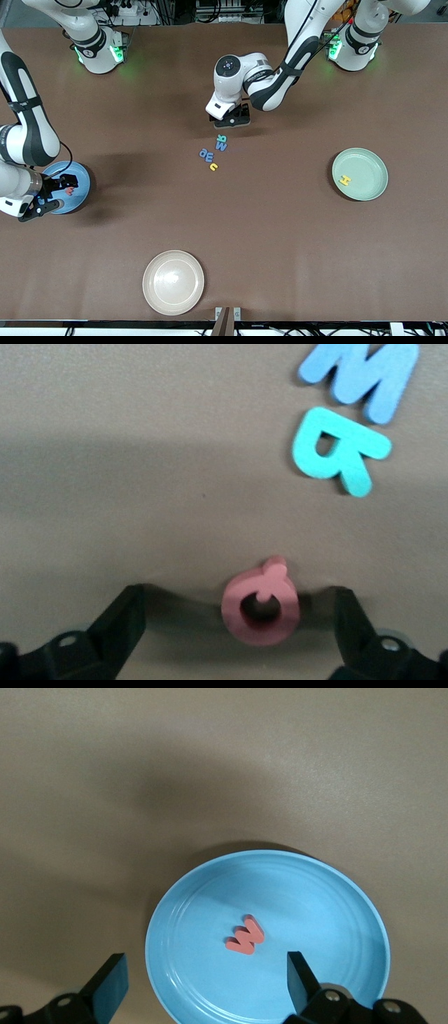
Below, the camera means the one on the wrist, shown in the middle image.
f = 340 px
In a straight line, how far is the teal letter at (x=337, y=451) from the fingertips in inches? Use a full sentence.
The straight-line distance between the gripper tips and the teal letter at (x=337, y=451) is 3.6 in.

